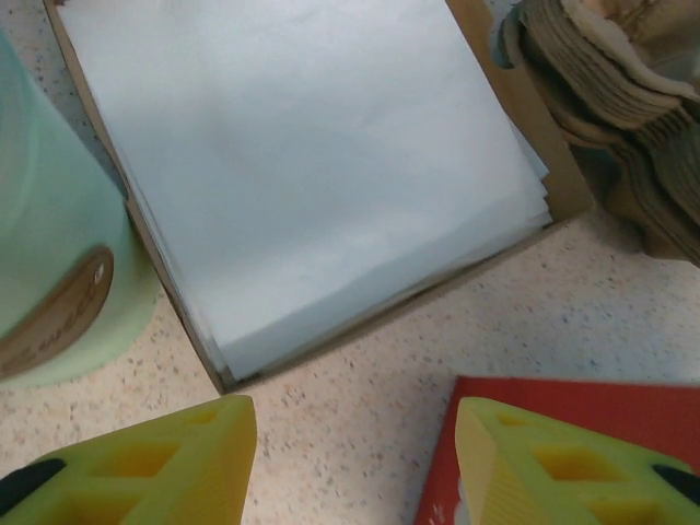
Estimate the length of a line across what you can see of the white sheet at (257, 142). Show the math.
Physical size ≈ 20.1 cm
Endpoints: (138, 197), (467, 46)
Size in the image = √((467 − 138)² + (197 − 46)²) = 362 px
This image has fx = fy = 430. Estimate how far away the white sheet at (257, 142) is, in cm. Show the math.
Distance = focal length × physical size ÷ size in the image = 430 × 20.1 ÷ 362 = 23.9 cm
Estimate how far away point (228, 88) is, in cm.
22.3
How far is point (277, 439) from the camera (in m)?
0.219
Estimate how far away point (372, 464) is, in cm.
22.6
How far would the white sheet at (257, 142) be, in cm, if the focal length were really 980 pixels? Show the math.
Distance = focal length × physical size ÷ size in the image = 980 × 20.1 ÷ 362 = 54.4 cm
